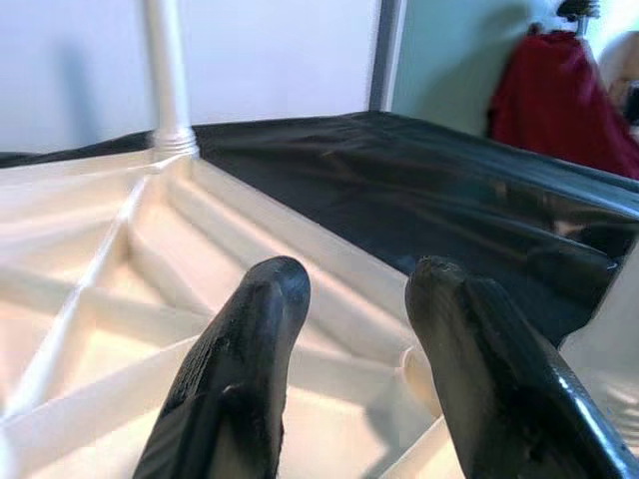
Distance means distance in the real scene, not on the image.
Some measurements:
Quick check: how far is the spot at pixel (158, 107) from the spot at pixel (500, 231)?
roughly 39.4 cm

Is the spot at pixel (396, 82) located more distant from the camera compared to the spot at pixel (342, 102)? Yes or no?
yes

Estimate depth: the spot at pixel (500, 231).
Its depth is about 45.0 cm.

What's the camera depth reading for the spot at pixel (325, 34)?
The spot at pixel (325, 34) sits about 83.8 cm away.

